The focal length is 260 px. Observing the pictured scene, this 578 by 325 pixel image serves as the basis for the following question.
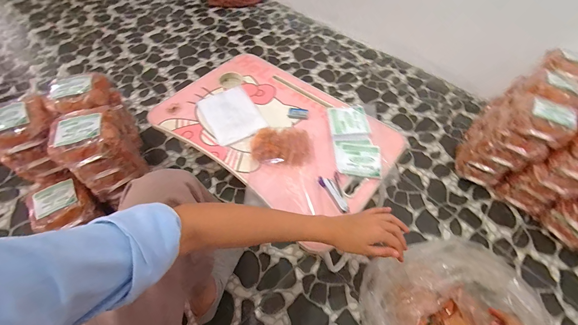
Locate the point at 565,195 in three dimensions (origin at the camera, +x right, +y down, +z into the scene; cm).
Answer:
(74.1, 8.8, 68.5)

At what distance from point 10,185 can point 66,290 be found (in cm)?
89.0

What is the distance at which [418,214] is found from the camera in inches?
31.17

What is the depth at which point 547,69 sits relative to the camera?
2.467ft

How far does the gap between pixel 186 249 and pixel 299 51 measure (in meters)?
1.152

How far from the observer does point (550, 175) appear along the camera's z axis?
26.74 inches

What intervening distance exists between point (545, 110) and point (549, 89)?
98 millimetres

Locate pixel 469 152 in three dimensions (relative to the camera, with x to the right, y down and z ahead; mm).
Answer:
(571, -31, 809)

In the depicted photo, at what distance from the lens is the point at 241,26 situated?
4.393 ft

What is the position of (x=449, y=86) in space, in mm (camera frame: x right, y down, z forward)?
(687, -326, 1093)

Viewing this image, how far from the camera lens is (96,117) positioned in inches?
23.68

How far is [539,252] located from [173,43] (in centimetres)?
158.0

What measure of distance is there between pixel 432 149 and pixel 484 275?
1.534 feet

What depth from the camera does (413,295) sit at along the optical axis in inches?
23.70

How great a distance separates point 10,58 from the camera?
3.268 ft

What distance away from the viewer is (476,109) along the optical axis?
3.357ft

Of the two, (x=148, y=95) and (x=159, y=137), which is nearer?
(x=159, y=137)

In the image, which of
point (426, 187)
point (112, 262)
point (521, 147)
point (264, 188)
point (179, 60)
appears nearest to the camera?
point (112, 262)

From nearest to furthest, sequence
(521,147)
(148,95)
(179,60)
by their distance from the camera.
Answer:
1. (521,147)
2. (148,95)
3. (179,60)

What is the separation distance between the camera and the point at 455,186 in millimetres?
843

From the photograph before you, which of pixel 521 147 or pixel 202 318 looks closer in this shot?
pixel 202 318

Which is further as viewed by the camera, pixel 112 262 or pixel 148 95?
pixel 148 95

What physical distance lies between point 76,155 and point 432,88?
1.240m
